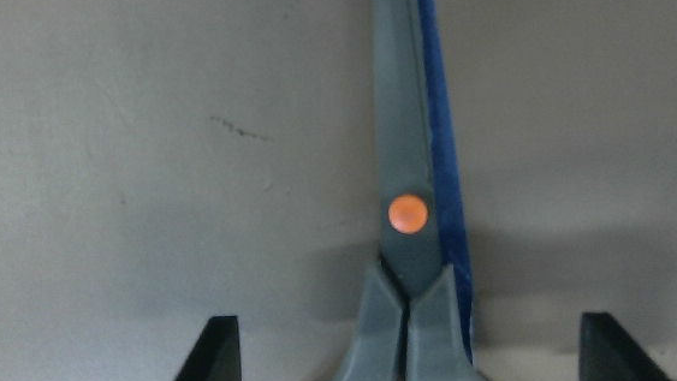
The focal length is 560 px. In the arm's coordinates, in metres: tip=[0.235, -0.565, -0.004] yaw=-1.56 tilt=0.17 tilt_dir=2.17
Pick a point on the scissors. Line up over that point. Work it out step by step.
Scissors: at (405, 363)
Spot straight below the gripper: (405, 327)
Error right in the image ≈ 0.000 m
Error up in the image ≈ -0.007 m
Image right, in the arm's axes = (cos(yaw), sin(yaw)) = (cos(-1.56), sin(-1.56)) = (0.011, -1.000)
Image up, in the arm's axes = (-sin(yaw), cos(yaw)) = (1.000, 0.011)
Move = error right × image right + error up × image up = 0.000 × (0.011, -1.000) + (-0.007) × (1.000, 0.011) = (-0.007, 0.000) m
Goal = tip + move = (0.235, -0.565) + (-0.007, 0.000) = (0.228, -0.565) m
Length of the move = √((-0.007)² + 0.000²) = 0.007 m
Lined up before moving (within 0.02 m)? 0.007 < 0.02, so yes
